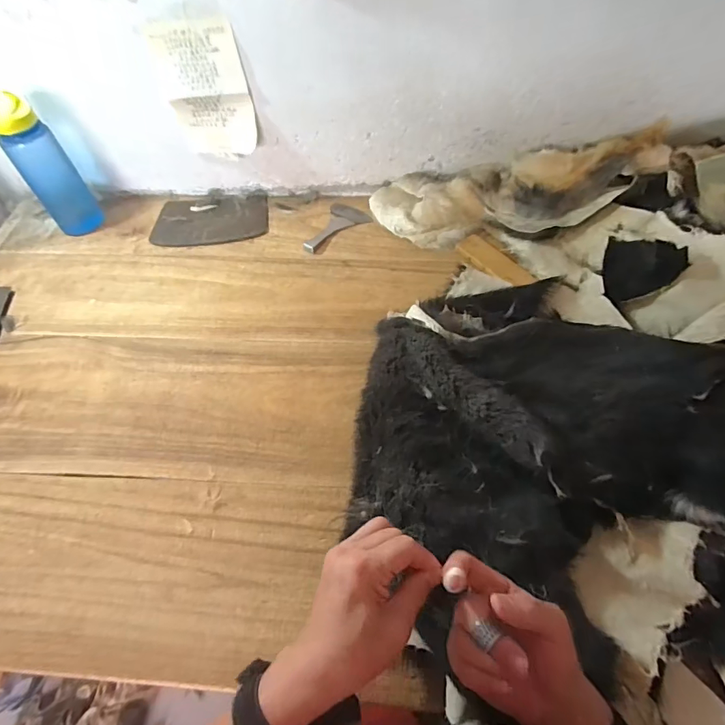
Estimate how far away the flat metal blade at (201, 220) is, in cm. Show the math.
Edge pixels: (153, 226), (268, 216)
Physical size ≈ 21.8 cm
Size in pixels = √((268 - 153)² + (226 - 216)²) = 115 px
Focal length ≈ 440 px
Depth = focal length · physical size / size in pixels = 440 · 21.8 / 115 = 83.4 cm
